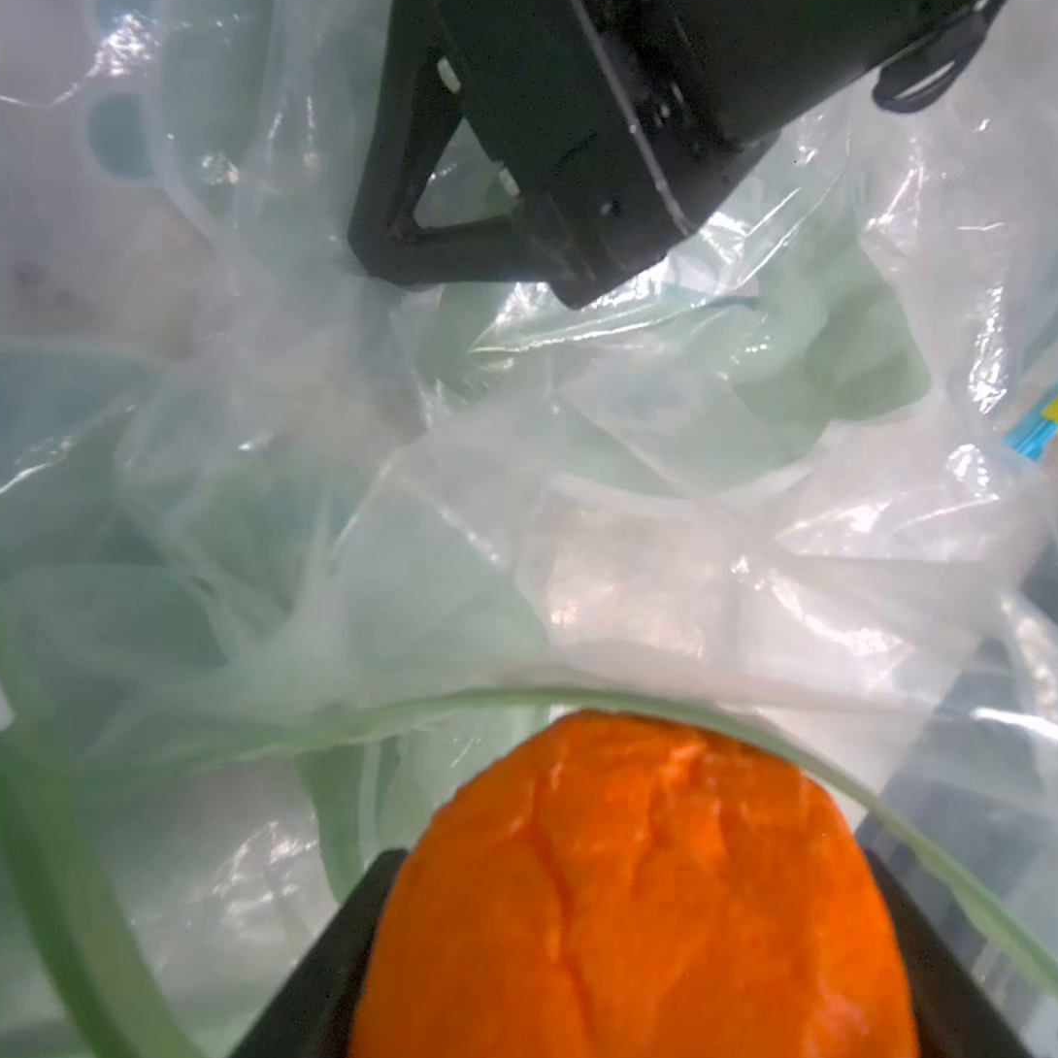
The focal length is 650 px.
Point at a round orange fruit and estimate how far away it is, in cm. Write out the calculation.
Position in the image: (650, 856)
Edges: (391, 892), (877, 892)
Size in pixels = 877 - 391 = 486 px
Real size ≈ 5.5 cm
Distance = focal length × real size / size in pixels = 650 × 5.5 / 486 = 7.4 cm
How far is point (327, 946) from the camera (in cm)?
7.5
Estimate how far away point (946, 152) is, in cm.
25.0
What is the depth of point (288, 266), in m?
0.176
